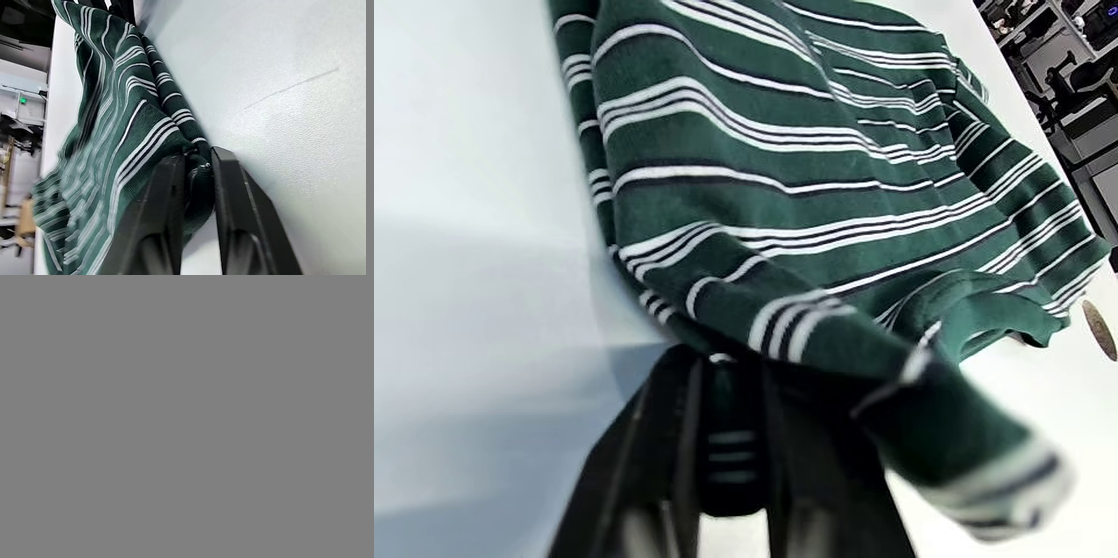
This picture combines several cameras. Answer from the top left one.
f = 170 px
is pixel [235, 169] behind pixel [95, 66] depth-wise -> Nope.
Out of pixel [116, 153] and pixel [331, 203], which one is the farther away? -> Pixel [116, 153].
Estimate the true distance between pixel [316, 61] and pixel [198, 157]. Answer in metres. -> 0.071 m.
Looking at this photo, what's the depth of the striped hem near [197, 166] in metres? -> 0.091 m.
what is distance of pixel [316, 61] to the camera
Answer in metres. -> 0.079 m.
